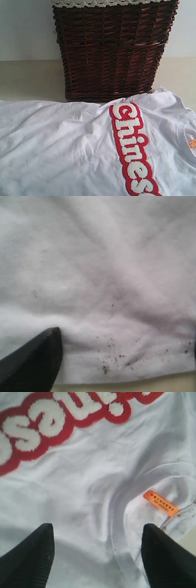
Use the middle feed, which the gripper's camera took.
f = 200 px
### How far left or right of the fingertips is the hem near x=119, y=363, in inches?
left: 0.2 inches

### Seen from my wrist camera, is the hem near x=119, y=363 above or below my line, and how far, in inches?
down: 0.5 inches

